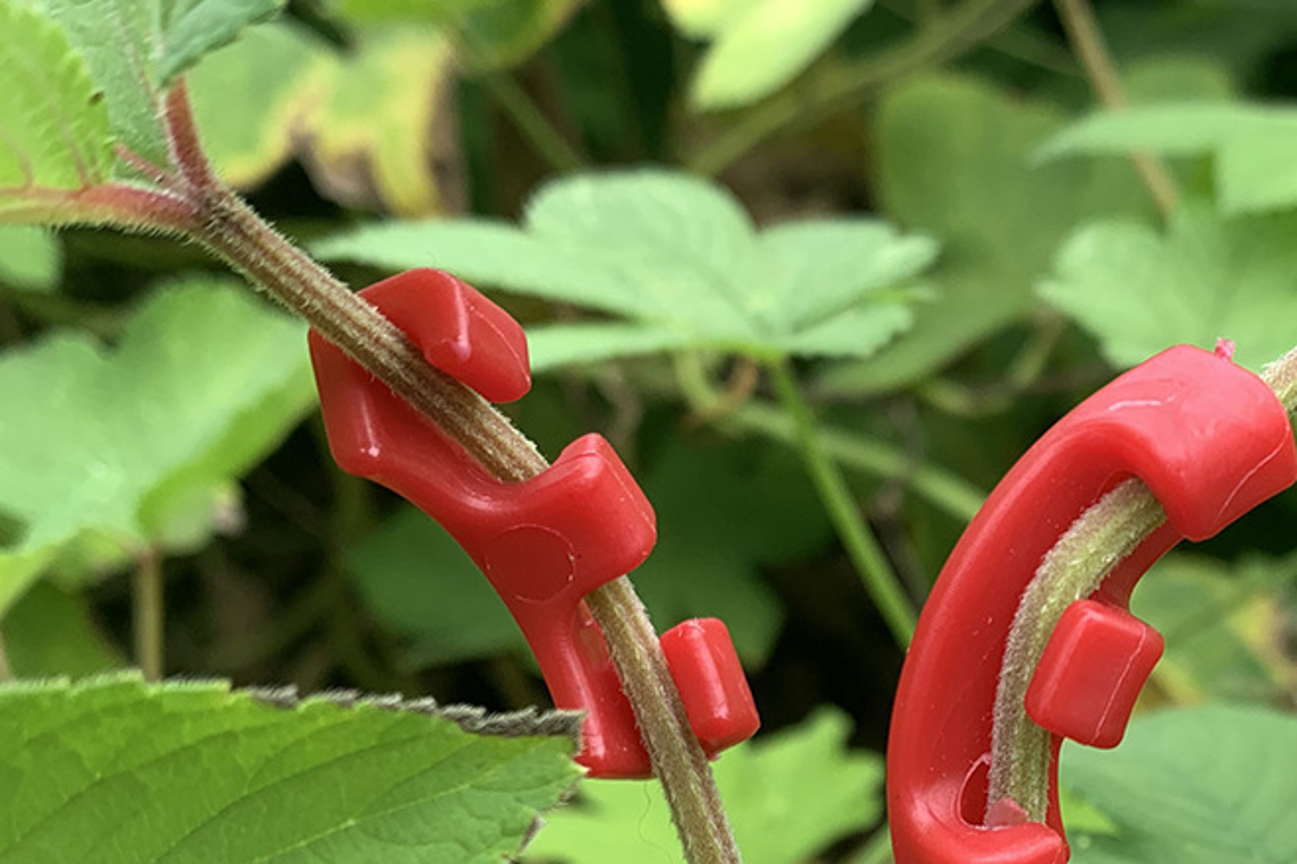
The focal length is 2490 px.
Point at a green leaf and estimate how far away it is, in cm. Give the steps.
Location: (678, 264)
Opposite edges: (317, 246), (908, 294)
Size in the image = √((908 - 317)² + (294 - 246)²) = 593 px
Real size ≈ 5.9 cm
Depth = focal length · real size / size in the image = 2490 · 5.9 / 593 = 24.8 cm
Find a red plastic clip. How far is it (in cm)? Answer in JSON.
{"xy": [1087, 648], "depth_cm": 12.3}
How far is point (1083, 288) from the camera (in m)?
0.269
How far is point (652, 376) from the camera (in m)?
0.334
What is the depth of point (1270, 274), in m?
0.279
